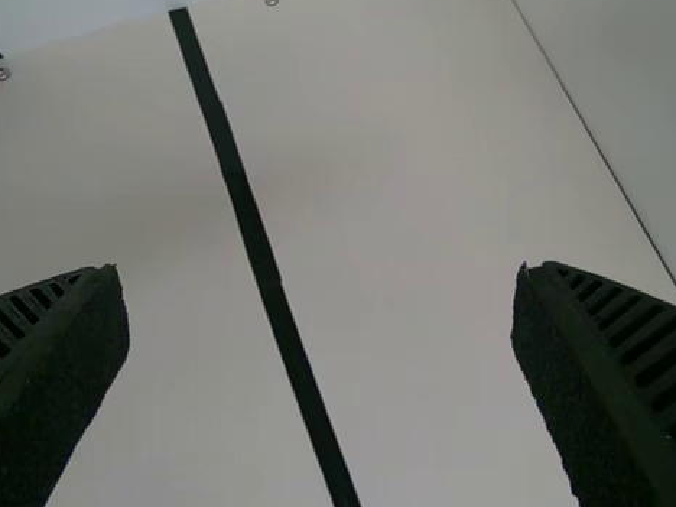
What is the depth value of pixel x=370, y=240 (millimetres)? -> 466 mm
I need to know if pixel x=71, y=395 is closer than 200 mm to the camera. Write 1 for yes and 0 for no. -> 1
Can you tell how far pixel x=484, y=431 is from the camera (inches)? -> 16.4 in
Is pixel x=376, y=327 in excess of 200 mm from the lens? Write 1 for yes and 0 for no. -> 1
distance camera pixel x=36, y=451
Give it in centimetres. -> 8.3 cm
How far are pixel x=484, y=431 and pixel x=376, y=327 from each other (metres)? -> 0.111 m
